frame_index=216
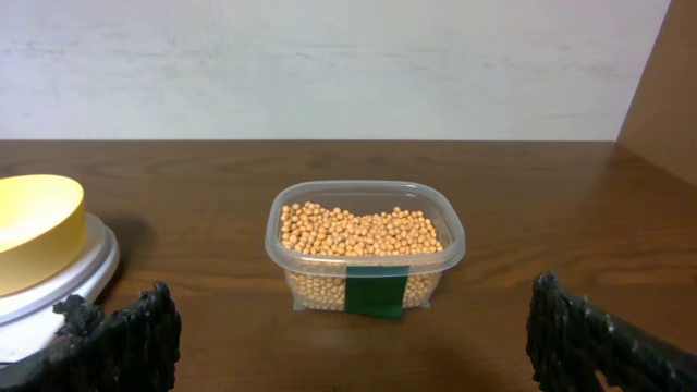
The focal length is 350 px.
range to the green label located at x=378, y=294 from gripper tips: 185 mm
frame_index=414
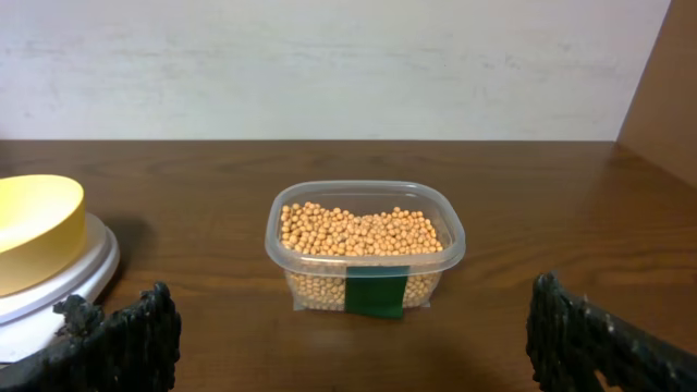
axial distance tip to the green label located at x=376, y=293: 144 mm
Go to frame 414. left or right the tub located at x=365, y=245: Right
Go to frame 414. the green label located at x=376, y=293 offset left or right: 23 mm right
